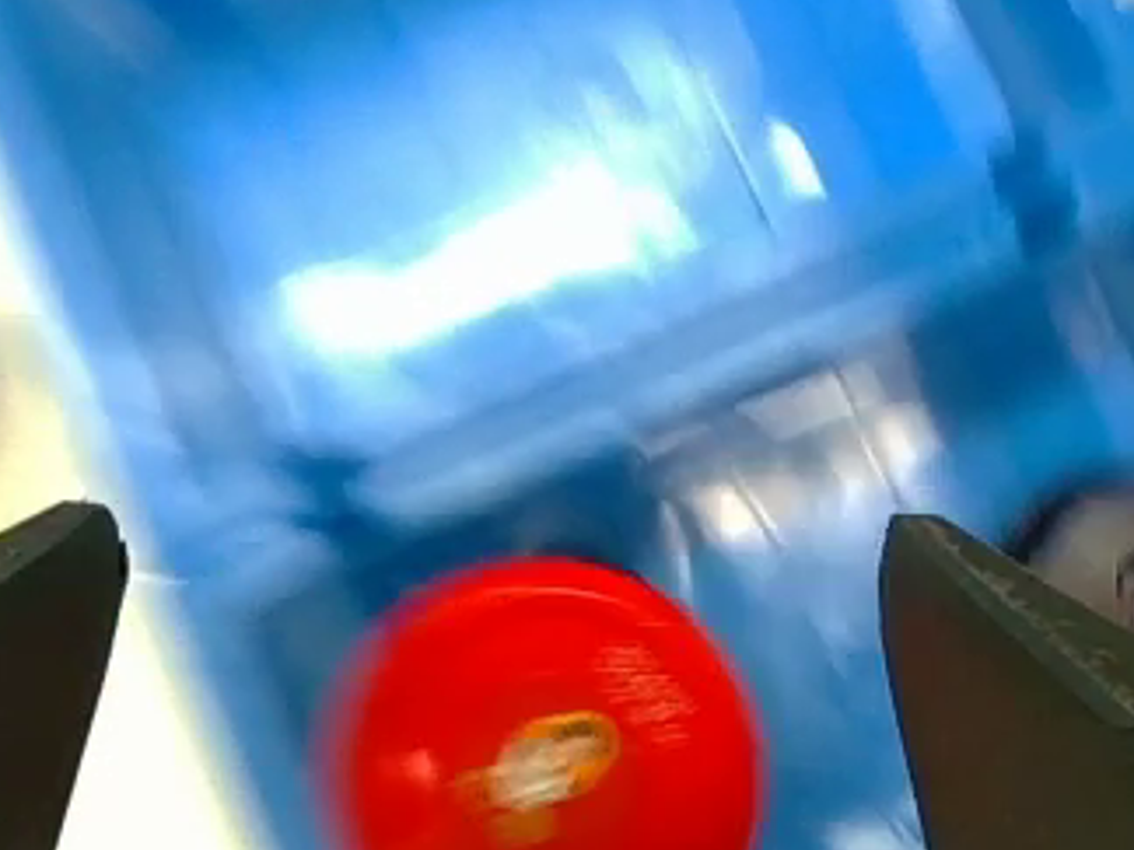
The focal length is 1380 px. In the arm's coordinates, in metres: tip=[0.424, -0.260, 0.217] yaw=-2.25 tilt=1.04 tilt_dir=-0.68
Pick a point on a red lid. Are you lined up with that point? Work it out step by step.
Red lid: at (540, 757)
Going straight down, the gripper lands at: (511, 561)
Gap right in the image ≈ 0.005 m
Gap up in the image ≈ -0.030 m
Image right, in the arm's axes = (cos(yaw), sin(yaw)) = (cos(-2.25), sin(-2.25)) = (-0.628, -0.778)
Image up, in the arm's axes = (-sin(yaw), cos(yaw)) = (0.778, -0.628)
Move = gap right · image right + gap up · image up = 0.005 · (-0.628, -0.778) + (-0.030) · (0.778, -0.628) = (-0.026, 0.015) m
Target = tip + move = (0.424, -0.260) + (-0.026, 0.015) = (0.398, -0.245) m
Length of the move = √((-0.026)² + 0.015²) = 0.030 m
Lined up (within 0.02 m)? 0.030 ≥ 0.02, so no
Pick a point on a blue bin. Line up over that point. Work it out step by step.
Blue bin: at (579, 96)
Going straight down, the gripper lands at: (511, 561)
Gap right in the image ≈ 0.013 m
Gap up in the image ≈ 0.127 m
Image right, in the arm's axes = (cos(yaw), sin(yaw)) = (cos(-2.25), sin(-2.25)) = (-0.628, -0.778)
Image up, in the arm's axes = (-sin(yaw), cos(yaw)) = (0.778, -0.628)
Move = gap right · image right + gap up · image up = 0.013 · (-0.628, -0.778) + 0.127 · (0.778, -0.628) = (0.091, -0.090) m
Target = tip + move = (0.424, -0.260) + (0.091, -0.090) = (0.515, -0.350) m
Length of the move = √(0.091² + (-0.090)²) = 0.128 m
Lined up to begin with (within 0.02 m)? 0.128 ≥ 0.02, so no
